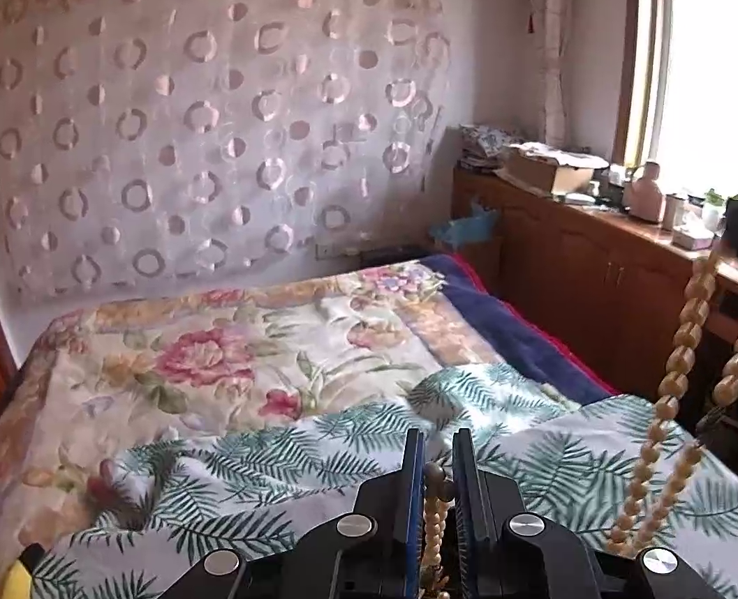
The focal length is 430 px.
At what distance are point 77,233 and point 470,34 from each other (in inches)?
83.55

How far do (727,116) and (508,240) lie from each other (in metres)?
1.164

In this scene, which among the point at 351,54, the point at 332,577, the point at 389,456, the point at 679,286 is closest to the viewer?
the point at 332,577

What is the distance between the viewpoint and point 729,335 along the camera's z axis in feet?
3.077

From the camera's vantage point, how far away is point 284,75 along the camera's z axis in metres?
1.712

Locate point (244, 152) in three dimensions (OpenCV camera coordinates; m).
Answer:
(-0.574, -0.661, 1.806)

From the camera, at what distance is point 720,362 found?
1116 millimetres

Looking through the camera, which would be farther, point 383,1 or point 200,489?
point 383,1

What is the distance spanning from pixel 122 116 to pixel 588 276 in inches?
80.22

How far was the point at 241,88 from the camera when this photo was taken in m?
1.675

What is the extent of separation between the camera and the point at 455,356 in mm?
1021

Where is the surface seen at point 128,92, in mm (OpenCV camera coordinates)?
(-1068, -897, 1489)

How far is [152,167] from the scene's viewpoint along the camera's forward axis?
5.477 feet

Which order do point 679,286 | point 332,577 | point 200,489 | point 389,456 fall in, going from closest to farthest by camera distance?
point 332,577
point 200,489
point 389,456
point 679,286

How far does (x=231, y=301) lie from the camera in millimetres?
1307

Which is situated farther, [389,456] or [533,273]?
[533,273]

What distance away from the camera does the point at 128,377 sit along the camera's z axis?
3.092 ft

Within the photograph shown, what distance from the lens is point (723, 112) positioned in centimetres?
118.2

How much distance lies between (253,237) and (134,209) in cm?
60.0

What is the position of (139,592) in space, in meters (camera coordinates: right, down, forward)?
(-0.193, 0.218, 0.243)

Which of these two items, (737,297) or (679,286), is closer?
(737,297)

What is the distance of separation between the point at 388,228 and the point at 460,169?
19.45 inches

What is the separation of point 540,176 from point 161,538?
1773 millimetres
